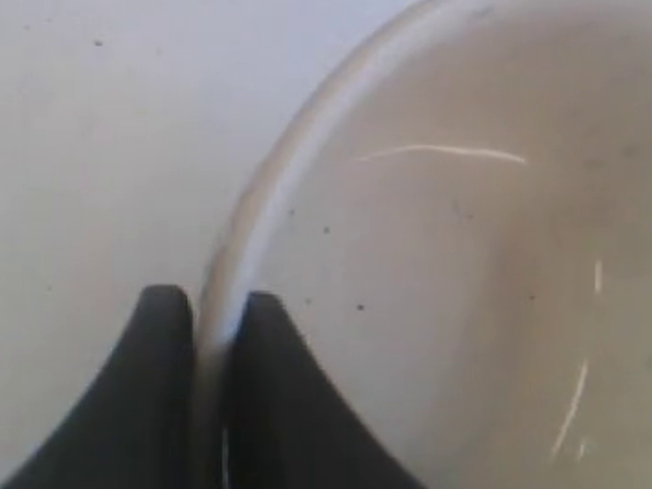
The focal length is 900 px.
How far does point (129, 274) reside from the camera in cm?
17.6

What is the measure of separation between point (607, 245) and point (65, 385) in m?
0.106

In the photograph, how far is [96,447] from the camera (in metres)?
0.082

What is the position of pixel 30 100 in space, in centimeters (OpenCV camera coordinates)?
(-5.6, -2.7, 16.6)

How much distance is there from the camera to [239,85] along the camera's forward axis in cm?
18.3

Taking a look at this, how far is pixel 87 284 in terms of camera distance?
173 mm

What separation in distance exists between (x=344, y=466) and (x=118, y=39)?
0.115 m

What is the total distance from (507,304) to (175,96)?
0.076m

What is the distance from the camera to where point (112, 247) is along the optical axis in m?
0.174

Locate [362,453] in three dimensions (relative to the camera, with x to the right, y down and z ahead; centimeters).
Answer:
(0.3, 1.9, 8.5)

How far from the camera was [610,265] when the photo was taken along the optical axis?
0.179 m

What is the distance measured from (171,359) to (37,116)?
8.4 centimetres

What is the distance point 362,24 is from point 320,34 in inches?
0.41

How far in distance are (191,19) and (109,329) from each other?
6.4cm

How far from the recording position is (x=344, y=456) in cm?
8.4

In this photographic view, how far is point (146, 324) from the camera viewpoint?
10.7 centimetres

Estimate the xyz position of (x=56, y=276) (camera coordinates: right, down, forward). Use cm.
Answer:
(-5.1, 0.6, 17.0)

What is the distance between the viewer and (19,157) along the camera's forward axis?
0.166 m
